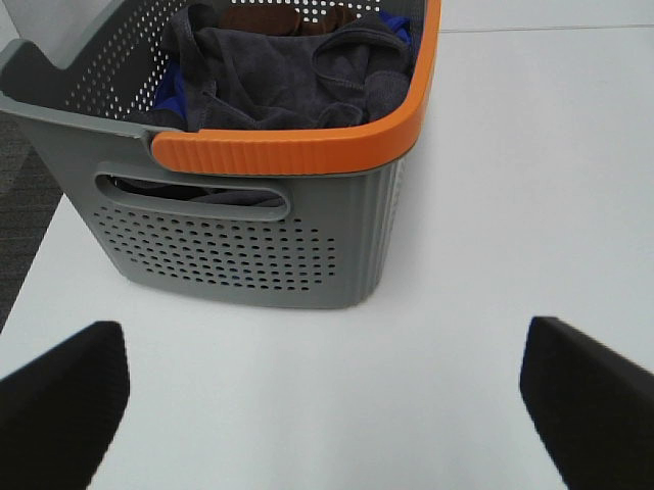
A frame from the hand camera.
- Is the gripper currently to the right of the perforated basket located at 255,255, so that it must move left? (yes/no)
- Yes
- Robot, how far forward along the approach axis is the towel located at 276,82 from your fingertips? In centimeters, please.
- Around 43.4 centimeters
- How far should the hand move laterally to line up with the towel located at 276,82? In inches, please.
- Left 1.7 inches
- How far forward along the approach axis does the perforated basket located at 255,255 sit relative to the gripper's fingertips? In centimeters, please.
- Around 21.8 centimeters
